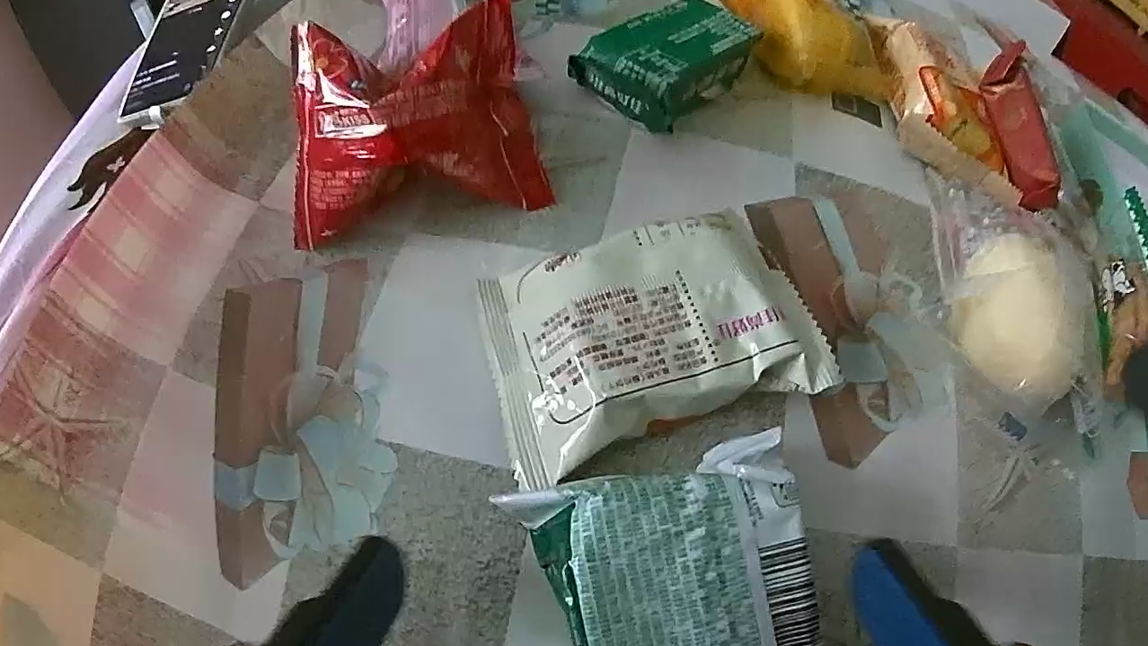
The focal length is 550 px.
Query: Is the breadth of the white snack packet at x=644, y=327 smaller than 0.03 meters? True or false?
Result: False
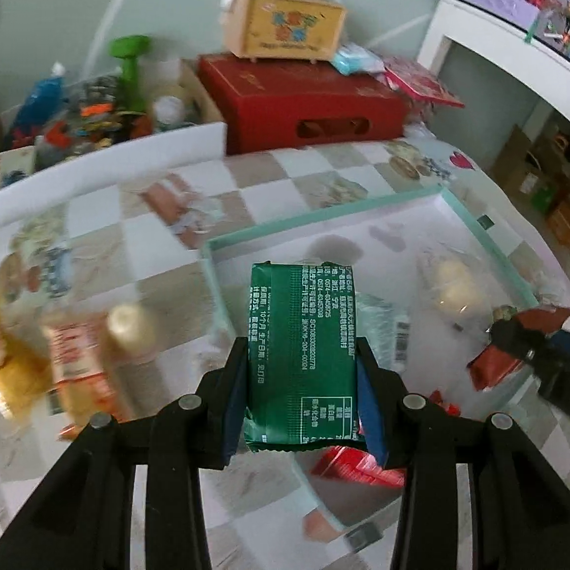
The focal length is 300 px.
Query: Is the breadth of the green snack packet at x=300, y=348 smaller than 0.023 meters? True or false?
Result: False
